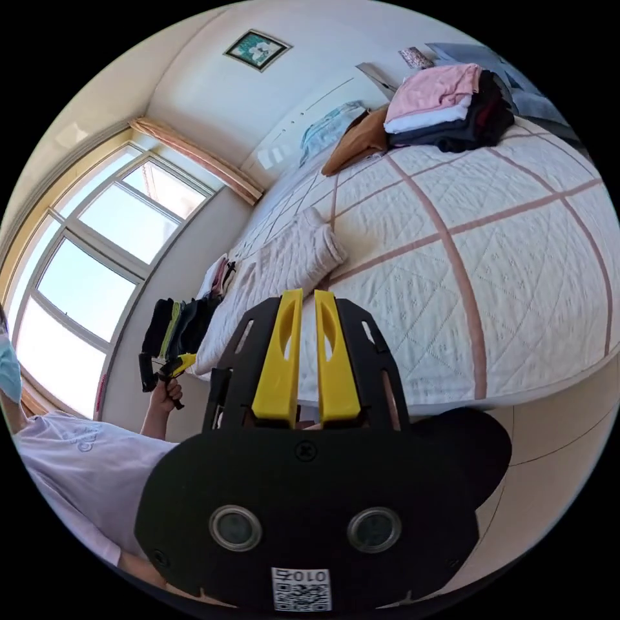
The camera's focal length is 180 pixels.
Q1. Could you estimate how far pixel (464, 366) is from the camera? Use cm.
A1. 13.1 cm.

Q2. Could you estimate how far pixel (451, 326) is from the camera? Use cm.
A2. 15.1 cm.

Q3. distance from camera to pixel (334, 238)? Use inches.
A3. 10.8 in.

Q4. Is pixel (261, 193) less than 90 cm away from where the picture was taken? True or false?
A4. False.

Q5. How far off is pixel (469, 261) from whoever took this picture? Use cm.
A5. 15.0 cm.

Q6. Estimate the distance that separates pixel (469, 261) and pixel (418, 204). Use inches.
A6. 5.7 in.

